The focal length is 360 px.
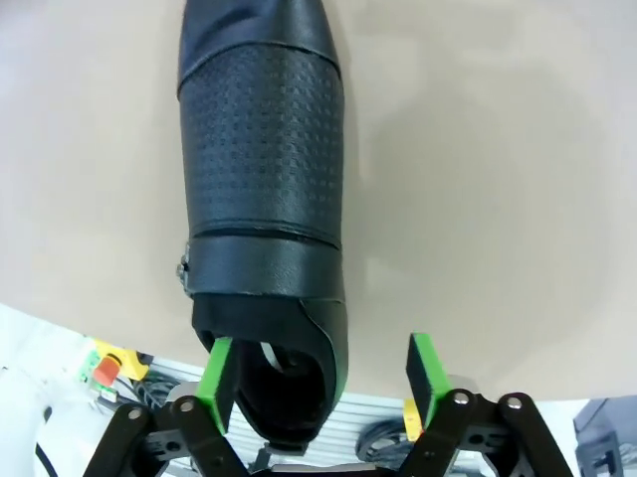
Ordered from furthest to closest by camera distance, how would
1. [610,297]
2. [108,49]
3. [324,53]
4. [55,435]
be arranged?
[55,435], [610,297], [108,49], [324,53]

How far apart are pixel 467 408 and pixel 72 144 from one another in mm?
281

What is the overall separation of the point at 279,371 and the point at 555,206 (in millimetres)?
188

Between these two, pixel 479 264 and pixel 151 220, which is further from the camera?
pixel 151 220

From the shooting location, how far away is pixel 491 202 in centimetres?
19.4

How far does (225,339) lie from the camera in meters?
0.135

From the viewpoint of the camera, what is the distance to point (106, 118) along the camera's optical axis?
0.200 metres

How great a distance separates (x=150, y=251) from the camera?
0.252 metres

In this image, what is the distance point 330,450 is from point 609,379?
0.526 metres

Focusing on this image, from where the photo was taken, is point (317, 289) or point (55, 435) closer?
point (317, 289)

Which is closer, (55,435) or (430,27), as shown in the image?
(430,27)

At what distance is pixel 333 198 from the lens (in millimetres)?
153

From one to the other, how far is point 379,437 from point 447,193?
48.9cm

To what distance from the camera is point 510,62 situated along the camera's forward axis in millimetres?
151

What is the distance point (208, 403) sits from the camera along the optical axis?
0.325 feet

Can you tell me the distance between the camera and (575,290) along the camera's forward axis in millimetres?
214

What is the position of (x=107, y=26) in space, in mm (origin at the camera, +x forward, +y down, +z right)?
(167, -136, -130)

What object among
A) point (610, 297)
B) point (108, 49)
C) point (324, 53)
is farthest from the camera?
point (610, 297)

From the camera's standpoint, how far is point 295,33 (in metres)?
0.131

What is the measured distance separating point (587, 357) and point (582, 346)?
20 millimetres

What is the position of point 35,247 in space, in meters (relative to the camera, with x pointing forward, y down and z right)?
(0.276, 0.002, -0.276)

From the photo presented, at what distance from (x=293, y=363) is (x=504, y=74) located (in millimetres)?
186

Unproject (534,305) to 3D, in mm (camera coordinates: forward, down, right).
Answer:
(226, 43, 156)
